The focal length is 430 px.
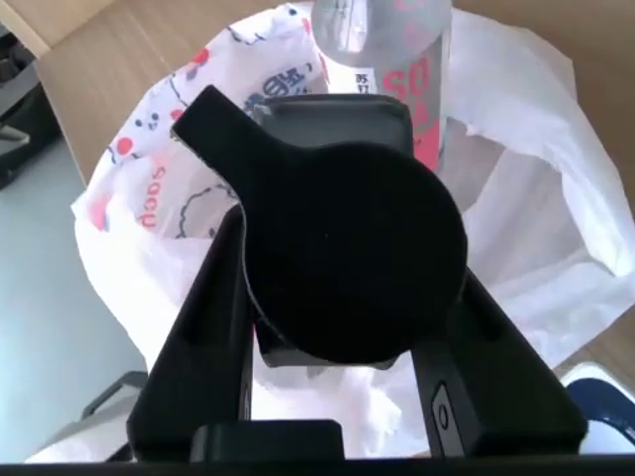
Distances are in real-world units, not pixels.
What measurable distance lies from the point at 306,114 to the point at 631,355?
24.2 cm

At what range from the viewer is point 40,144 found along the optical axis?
158.0 cm

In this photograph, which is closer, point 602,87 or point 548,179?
point 548,179

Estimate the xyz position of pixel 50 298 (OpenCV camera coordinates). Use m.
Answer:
(-0.845, 0.191, 1.312)

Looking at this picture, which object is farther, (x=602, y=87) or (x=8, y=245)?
(x=8, y=245)

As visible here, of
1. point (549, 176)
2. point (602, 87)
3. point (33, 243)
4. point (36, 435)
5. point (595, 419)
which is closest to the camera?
point (595, 419)

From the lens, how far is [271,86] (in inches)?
13.79

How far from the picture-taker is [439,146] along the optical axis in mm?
241

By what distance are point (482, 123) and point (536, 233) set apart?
2.64 inches

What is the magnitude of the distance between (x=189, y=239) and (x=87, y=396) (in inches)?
42.65

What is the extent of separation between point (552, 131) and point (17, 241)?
1.704 metres

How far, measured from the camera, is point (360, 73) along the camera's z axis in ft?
0.573

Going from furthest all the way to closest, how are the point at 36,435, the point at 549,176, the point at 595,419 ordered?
the point at 36,435
the point at 549,176
the point at 595,419

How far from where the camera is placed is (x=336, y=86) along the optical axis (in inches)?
7.53

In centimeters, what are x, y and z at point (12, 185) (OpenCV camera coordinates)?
(-117.4, -20.2, 157.7)

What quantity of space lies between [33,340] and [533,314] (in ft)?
4.789

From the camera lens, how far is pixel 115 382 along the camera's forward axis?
1.149 metres

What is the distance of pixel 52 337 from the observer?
124.9 centimetres

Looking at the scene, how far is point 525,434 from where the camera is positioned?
69mm

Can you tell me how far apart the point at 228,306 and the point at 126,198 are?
227mm

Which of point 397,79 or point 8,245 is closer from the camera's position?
point 397,79

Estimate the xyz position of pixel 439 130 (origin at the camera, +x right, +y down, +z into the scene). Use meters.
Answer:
(0.062, -0.055, 0.225)

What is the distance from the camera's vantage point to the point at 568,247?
219 millimetres
